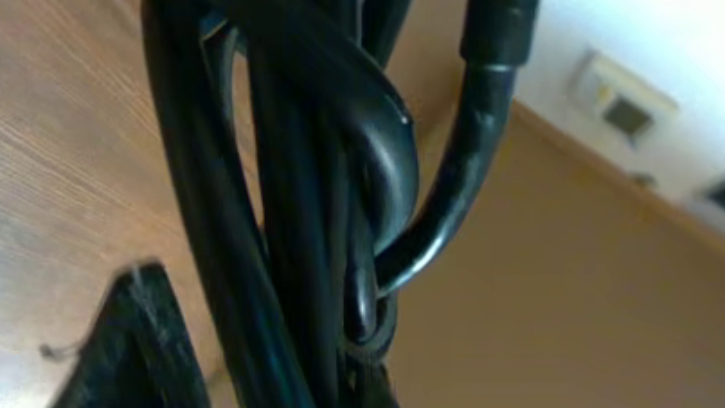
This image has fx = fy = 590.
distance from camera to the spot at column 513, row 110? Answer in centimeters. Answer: 99.0
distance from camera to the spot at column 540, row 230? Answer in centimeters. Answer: 93.9
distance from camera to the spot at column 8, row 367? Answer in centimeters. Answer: 35.5
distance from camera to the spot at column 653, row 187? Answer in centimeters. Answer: 93.1
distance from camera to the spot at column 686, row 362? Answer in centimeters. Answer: 88.6
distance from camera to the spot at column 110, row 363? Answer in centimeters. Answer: 15.9
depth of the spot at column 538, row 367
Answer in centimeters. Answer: 88.8
